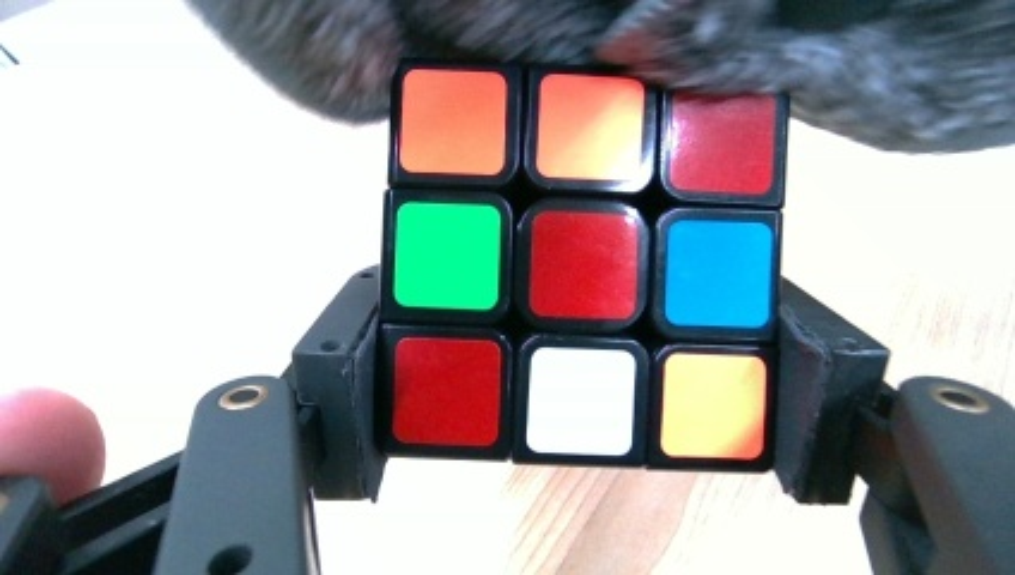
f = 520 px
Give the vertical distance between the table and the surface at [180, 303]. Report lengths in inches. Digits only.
0
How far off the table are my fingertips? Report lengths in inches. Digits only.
3
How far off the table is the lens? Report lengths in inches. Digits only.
7
